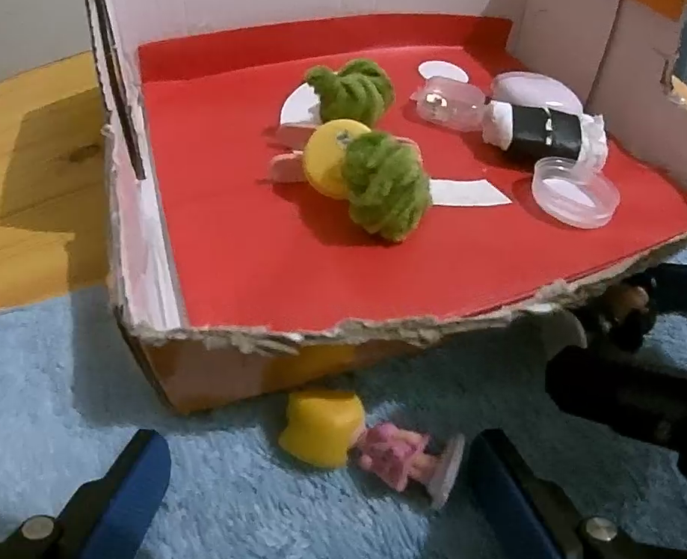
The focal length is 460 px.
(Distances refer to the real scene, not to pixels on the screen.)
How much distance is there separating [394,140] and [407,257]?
0.04 m

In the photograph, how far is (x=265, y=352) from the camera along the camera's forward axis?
89mm

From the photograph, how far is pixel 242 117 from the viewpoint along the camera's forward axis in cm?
21.5

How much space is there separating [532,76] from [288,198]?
0.16 metres

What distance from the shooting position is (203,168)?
0.19 meters

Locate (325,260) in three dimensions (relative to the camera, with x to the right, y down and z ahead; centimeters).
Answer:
(-0.6, -0.7, 15.5)

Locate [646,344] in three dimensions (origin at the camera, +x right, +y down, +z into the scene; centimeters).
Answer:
(11.7, 2.3, 14.8)

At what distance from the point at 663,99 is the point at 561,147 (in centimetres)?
9.7

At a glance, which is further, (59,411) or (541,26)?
(541,26)

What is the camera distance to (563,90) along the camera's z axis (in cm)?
22.2

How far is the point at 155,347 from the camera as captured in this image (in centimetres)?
8.7

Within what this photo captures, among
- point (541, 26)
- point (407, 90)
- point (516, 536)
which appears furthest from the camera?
point (541, 26)

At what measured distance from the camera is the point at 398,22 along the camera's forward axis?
267mm

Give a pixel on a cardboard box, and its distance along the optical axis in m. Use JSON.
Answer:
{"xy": [235, 370], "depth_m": 0.101}

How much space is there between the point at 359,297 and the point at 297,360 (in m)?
0.05

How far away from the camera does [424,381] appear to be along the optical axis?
13.2 cm

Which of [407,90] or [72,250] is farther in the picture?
[407,90]

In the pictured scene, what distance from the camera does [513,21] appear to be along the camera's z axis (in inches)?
11.36
